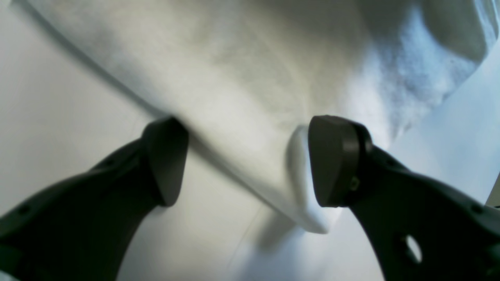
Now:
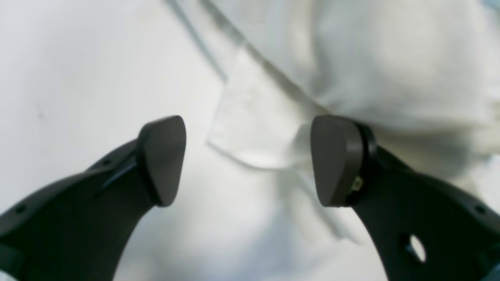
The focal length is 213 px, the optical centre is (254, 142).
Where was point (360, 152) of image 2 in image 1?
on the gripper
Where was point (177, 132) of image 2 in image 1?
on the gripper
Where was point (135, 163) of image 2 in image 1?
on the gripper
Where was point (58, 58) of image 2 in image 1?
out of view
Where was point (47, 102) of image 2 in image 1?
out of view
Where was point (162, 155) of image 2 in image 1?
on the gripper
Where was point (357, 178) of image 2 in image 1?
on the gripper
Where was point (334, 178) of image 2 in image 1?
on the gripper
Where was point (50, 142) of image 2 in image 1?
out of view
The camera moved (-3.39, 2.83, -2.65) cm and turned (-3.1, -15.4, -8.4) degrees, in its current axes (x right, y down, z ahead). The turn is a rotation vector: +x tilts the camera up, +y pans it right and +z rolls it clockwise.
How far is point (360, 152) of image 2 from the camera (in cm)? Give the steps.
In image 1: it moves with the camera, so can't triangulate
Estimated depth ≈ 7.1 cm
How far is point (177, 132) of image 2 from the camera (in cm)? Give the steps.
In image 1: it moves with the camera, so can't triangulate
Estimated depth ≈ 9.9 cm
